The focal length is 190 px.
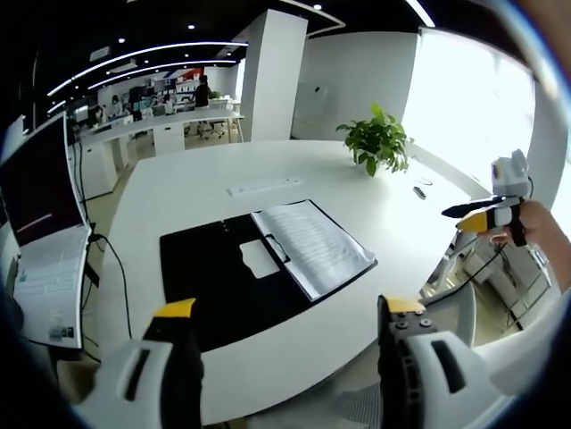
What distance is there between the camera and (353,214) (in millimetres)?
611

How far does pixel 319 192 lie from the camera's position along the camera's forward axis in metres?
0.703

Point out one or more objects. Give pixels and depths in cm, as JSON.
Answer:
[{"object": "folder", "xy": [258, 267], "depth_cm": 39.7}]

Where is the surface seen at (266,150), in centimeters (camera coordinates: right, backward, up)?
(-12.8, -104.2, 37.1)

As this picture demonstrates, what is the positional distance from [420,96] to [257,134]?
253.5 cm

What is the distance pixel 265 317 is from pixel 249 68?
10.759ft

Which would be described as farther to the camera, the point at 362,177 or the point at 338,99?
the point at 338,99

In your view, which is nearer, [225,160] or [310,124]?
[225,160]

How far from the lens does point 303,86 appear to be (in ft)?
10.193

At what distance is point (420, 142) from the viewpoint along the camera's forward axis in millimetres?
1851

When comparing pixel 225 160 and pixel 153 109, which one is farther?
pixel 153 109

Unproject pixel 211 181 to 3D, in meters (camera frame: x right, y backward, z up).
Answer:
(-0.295, -0.677, 0.127)

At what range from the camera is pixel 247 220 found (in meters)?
0.522

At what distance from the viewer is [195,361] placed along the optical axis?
0.059 meters

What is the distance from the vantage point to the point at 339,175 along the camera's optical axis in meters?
0.872

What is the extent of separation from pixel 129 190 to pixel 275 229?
0.642 m

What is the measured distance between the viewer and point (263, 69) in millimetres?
2169

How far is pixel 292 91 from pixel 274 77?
0.428 metres
